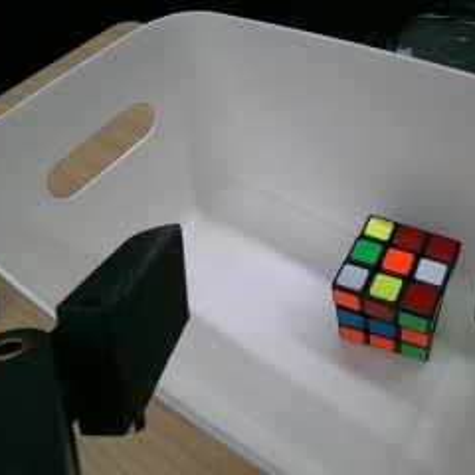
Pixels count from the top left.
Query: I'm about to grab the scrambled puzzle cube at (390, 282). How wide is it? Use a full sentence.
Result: The width across the scrambled puzzle cube at (390, 282) works out to 5.6 centimeters.
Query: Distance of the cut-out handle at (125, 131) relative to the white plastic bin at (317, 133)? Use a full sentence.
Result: The straight-line distance between the white plastic bin at (317, 133) and the cut-out handle at (125, 131) is 24.7 centimeters.
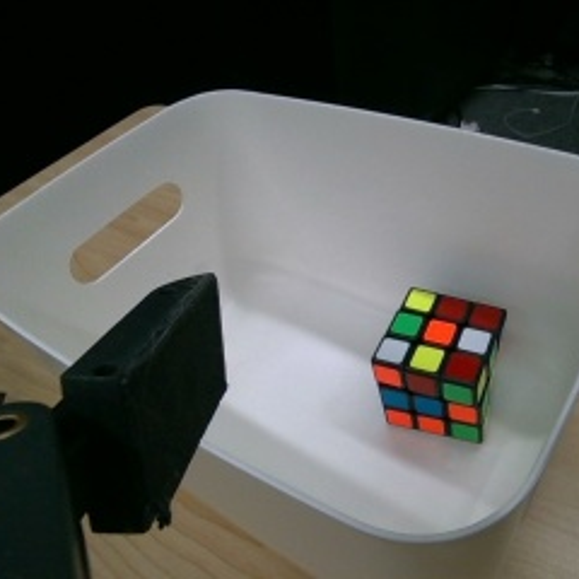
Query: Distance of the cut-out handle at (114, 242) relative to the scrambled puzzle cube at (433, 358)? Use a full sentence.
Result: The straight-line distance between the scrambled puzzle cube at (433, 358) and the cut-out handle at (114, 242) is 33.4 centimeters.
